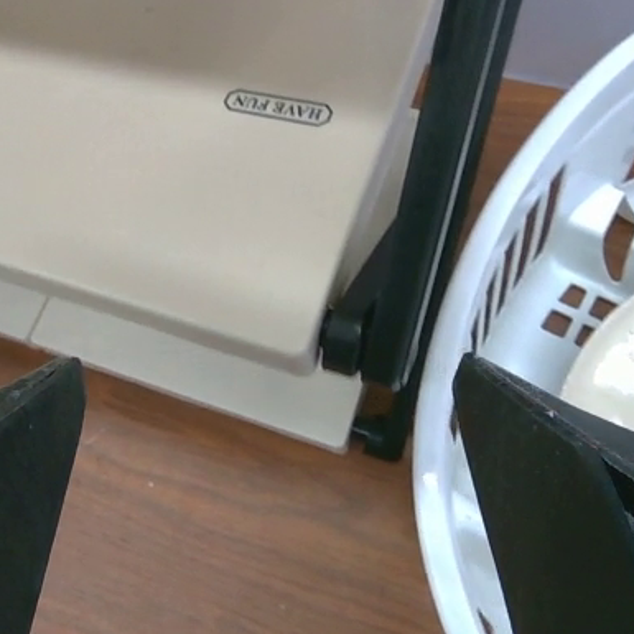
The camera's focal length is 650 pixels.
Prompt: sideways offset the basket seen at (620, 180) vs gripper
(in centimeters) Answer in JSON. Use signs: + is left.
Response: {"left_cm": -21.2}

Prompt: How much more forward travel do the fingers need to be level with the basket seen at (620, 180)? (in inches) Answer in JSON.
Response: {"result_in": 8.8}

